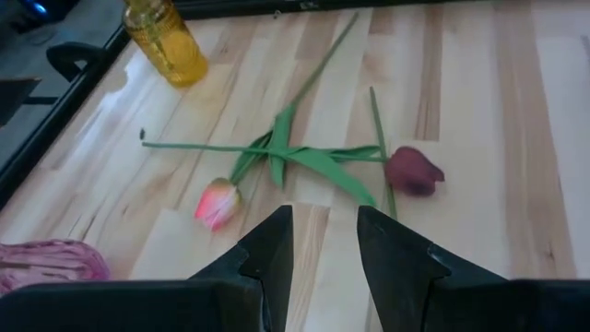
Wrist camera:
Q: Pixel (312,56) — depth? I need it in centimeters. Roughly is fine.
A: 38 cm
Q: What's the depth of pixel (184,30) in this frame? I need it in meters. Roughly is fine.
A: 0.37 m
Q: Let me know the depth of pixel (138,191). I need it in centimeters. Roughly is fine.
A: 33 cm
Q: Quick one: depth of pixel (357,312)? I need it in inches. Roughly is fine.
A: 9 in
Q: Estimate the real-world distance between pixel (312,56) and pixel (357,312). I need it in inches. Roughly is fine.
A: 12 in
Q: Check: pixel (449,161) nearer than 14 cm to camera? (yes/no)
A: no
